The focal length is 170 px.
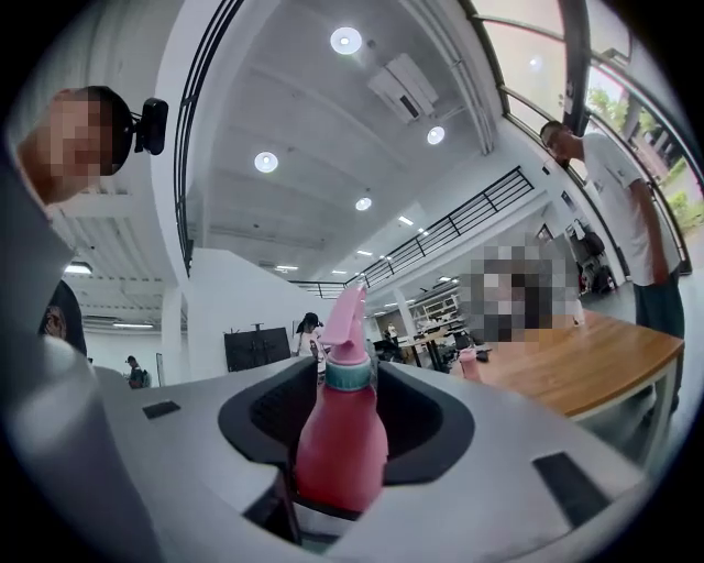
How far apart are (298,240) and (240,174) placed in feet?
8.477

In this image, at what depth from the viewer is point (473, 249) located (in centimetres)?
349.8

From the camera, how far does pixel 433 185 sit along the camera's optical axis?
14.212 ft

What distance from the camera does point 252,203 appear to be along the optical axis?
3675 millimetres

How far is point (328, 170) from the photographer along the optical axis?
356.0 cm

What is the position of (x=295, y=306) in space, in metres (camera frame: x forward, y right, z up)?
(3.623, -1.215, -0.602)

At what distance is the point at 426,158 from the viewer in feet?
11.960

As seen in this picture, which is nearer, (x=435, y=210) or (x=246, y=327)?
(x=246, y=327)

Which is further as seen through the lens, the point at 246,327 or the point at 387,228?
the point at 387,228

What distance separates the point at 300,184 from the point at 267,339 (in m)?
3.569

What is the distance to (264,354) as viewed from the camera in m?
2.685

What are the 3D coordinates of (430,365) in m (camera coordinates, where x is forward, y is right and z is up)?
(3.279, 1.826, -1.936)

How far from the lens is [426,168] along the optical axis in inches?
153.32

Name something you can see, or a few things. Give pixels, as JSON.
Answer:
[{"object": "bottle", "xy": [340, 440]}]

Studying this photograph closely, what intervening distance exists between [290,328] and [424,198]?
5184 millimetres

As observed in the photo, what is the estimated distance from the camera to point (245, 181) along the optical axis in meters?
3.166

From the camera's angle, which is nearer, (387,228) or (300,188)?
(300,188)

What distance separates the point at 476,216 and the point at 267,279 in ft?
17.562
